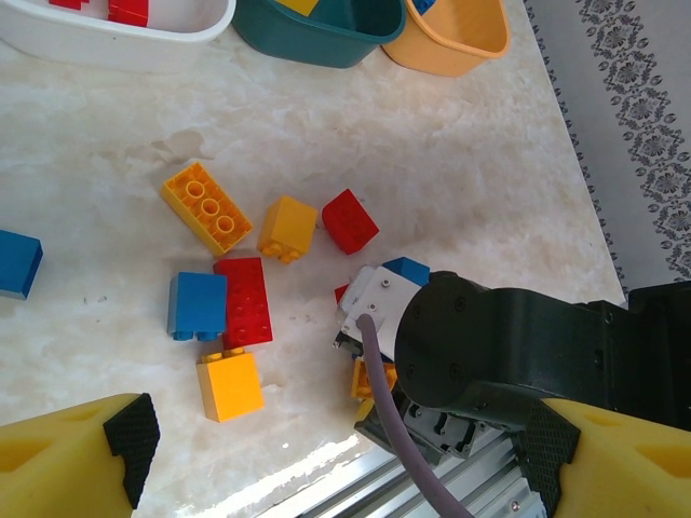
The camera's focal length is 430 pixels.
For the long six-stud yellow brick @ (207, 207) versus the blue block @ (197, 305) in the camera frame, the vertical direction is up.
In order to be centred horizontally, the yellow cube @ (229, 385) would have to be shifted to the right.
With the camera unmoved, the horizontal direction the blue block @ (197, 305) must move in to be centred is right.
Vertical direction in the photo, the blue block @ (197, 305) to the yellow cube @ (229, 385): down.
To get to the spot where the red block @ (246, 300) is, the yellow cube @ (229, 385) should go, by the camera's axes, 0.5 centimetres right, 5.3 centimetres up and 3.0 centimetres forward.
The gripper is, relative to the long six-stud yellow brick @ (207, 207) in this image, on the right.
